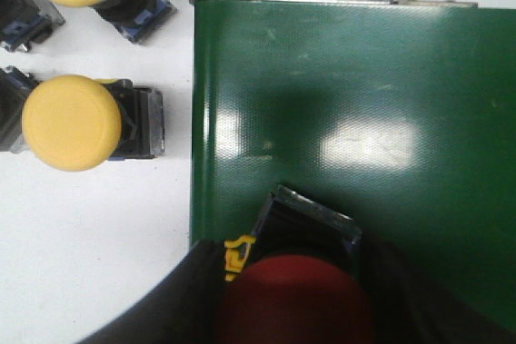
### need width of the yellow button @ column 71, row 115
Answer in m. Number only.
0.038

